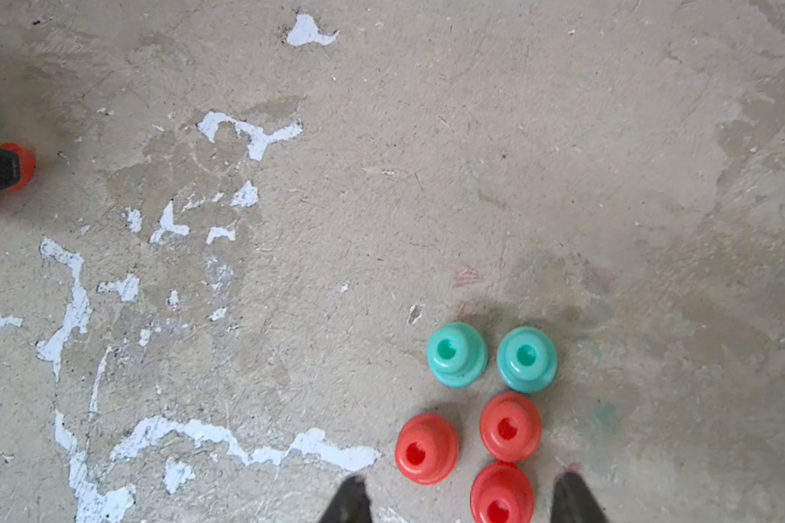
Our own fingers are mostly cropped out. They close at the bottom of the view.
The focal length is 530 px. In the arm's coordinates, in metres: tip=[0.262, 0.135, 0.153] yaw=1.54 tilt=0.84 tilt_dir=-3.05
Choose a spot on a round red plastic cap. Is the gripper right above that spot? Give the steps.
Round red plastic cap: pixel (426, 439)
Spot straight below the gripper: (497, 463)
Error right in the image ≈ -0.026 m
Error up in the image ≈ 0.007 m
Image right, in the arm's axes = (cos(yaw), sin(yaw)) = (cos(1.54), sin(1.54)) = (0.031, 1.000)
Image up, in the arm's axes = (-sin(yaw), cos(yaw)) = (-1.000, 0.031)
Move = error right × image right + error up × image up = -0.026 × (0.031, 1.000) + 0.007 × (-1.000, 0.031) = (-0.008, -0.026) m
New position = tip + move = (0.262, 0.135) + (-0.008, -0.026) = (0.254, 0.109) m
Length of the move = √((-0.008)² + (-0.026)²) = 0.027 m
Lined up (within 0.02 m)? 0.027 ≥ 0.02, so no
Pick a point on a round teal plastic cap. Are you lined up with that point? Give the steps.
Round teal plastic cap: pixel (525, 354)
Spot straight below the gripper: (497, 463)
Error right in the image ≈ 0.012 m
Error up in the image ≈ 0.037 m
Image right, in the arm's axes = (cos(yaw), sin(yaw)) = (cos(1.54), sin(1.54)) = (0.031, 1.000)
Image up, in the arm's axes = (-sin(yaw), cos(yaw)) = (-1.000, 0.031)
Move = error right × image right + error up × image up = 0.012 × (0.031, 1.000) + 0.037 × (-1.000, 0.031) = (-0.037, 0.013) m
New position = tip + move = (0.262, 0.135) + (-0.037, 0.013) = (0.225, 0.148) m
Length of the move = √((-0.037)² + 0.013²) = 0.039 m
Lined up (within 0.02 m)? 0.039 ≥ 0.02, so no
